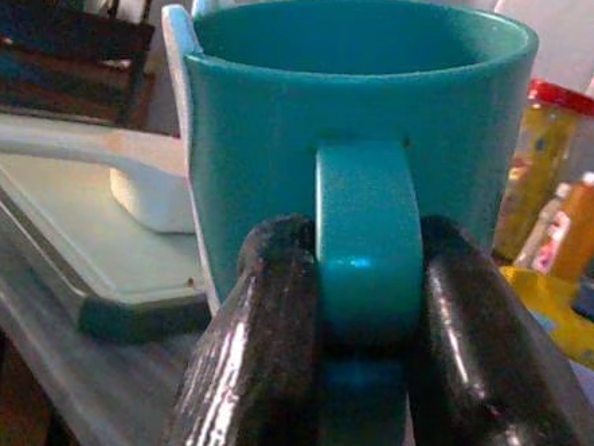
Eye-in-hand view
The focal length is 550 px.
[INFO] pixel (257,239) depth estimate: 0.083 m
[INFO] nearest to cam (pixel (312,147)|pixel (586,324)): pixel (312,147)
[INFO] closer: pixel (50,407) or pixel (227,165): pixel (227,165)
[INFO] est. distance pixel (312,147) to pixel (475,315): 0.046 m
